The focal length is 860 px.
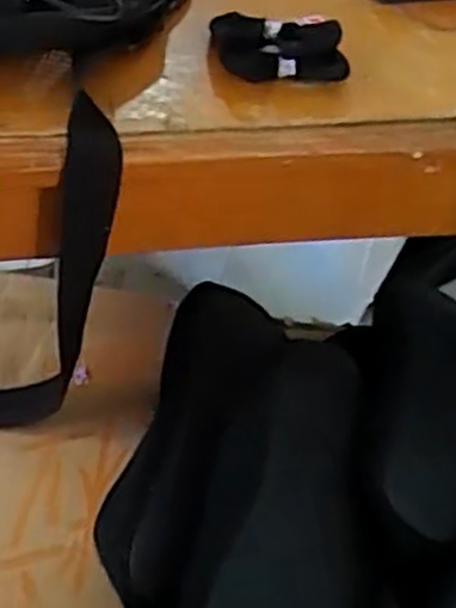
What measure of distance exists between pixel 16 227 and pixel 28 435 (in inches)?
8.06

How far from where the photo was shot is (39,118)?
0.441 meters

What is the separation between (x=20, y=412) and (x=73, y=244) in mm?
192

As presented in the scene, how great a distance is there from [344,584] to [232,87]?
29.9cm

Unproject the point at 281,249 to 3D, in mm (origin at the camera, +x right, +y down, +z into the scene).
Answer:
(60, -65, 1002)

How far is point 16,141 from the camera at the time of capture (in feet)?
1.421

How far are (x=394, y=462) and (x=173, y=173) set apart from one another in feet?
0.795

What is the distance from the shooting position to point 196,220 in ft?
1.684

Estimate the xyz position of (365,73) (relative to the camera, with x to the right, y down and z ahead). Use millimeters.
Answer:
(81, -134, 493)

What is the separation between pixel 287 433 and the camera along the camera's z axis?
1.957ft

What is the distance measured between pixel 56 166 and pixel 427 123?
209 millimetres

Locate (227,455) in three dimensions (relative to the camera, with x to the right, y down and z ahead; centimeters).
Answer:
(-0.1, 9.5, 58.9)

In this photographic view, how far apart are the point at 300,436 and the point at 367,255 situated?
44.2 cm

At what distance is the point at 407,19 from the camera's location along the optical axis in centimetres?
53.5

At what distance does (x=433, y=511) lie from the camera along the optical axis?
56.4 cm

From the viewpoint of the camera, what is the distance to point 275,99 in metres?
0.472

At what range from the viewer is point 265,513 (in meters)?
0.560

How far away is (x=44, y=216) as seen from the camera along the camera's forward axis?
0.486m
